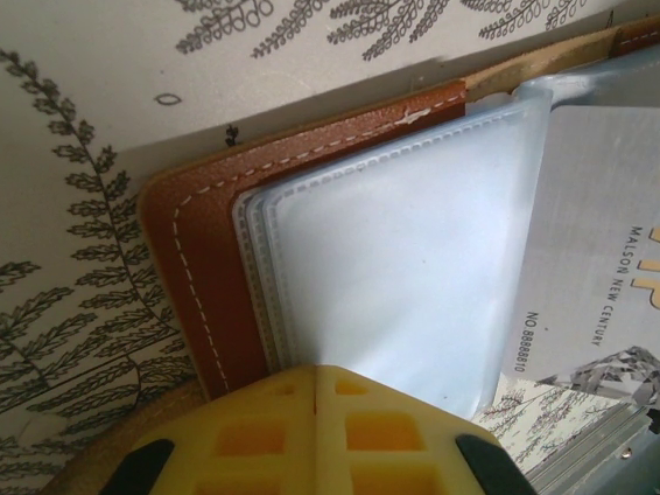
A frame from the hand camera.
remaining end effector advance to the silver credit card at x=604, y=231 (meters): 0.019
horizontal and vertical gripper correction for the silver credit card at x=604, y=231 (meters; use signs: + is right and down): (0.064, -0.026)
